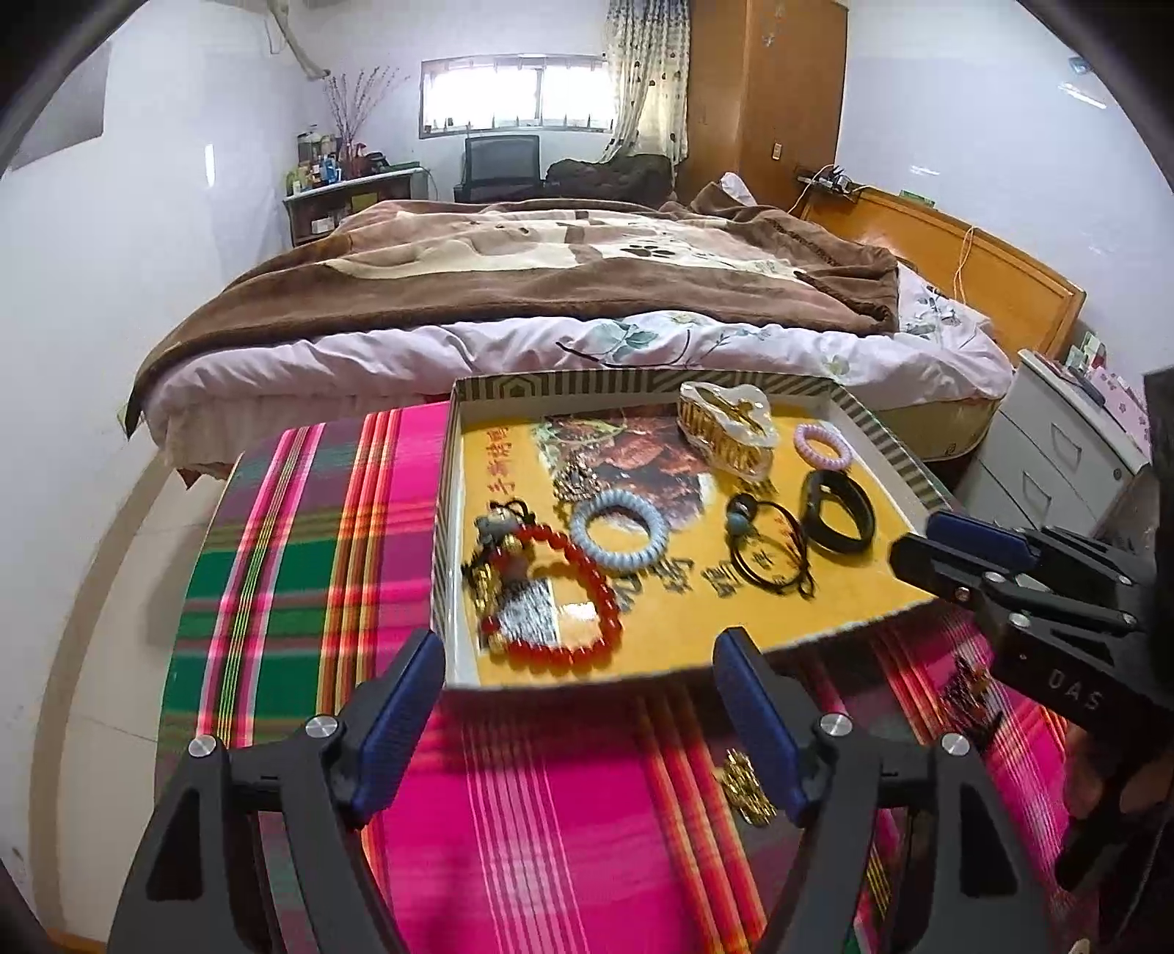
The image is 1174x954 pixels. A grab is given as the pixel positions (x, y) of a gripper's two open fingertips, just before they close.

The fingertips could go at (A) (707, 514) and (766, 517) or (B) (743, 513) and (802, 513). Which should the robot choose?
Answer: A

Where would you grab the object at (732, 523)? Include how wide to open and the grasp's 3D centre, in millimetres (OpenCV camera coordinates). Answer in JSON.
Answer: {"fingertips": [[699, 511], [768, 544]], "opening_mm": 45, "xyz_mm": [88, 8, 252]}

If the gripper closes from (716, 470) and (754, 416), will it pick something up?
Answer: Yes

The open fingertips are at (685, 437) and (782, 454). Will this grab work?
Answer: Yes

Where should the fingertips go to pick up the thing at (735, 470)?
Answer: [[664, 418], [778, 474]]

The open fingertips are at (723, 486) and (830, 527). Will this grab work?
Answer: No

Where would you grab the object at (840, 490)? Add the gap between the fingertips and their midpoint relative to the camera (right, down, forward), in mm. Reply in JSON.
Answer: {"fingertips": [[782, 507], [883, 553]], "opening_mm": 76, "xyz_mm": [160, 11, 253]}

